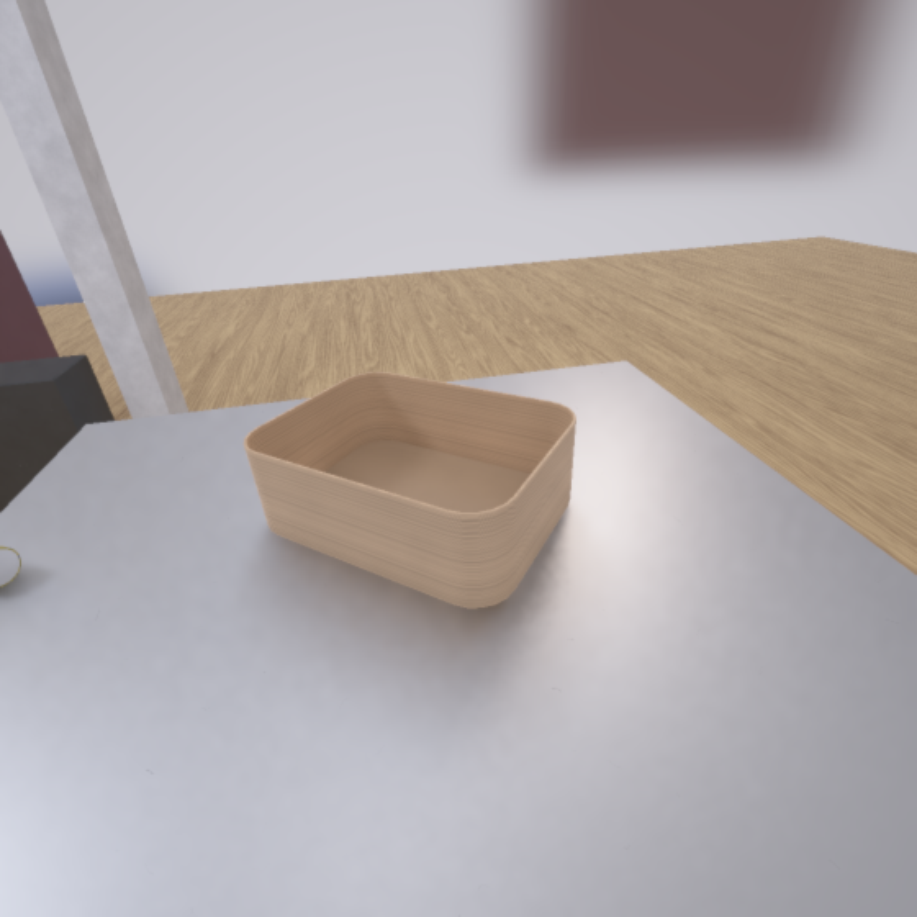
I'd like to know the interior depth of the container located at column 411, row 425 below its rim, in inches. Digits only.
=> 2.5
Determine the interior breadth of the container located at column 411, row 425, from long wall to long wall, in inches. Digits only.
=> 5.6
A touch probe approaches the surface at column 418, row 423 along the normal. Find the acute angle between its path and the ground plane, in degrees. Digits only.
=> 0
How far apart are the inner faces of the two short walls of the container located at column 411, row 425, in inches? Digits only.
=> 7.5
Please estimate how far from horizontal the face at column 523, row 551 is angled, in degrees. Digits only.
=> 90
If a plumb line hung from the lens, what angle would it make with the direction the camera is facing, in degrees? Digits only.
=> 59
